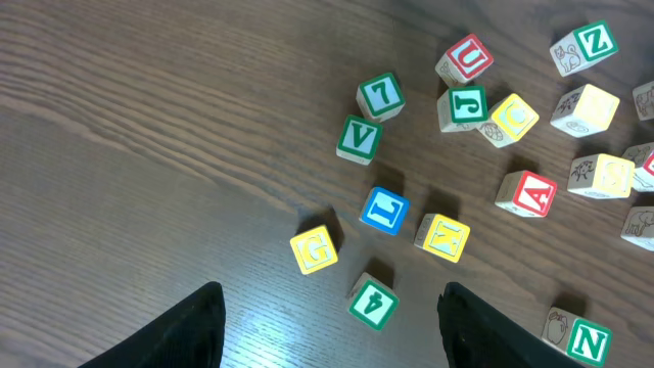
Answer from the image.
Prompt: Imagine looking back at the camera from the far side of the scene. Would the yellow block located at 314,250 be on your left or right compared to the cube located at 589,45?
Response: Right

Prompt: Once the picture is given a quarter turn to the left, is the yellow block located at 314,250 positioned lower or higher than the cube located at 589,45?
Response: Lower

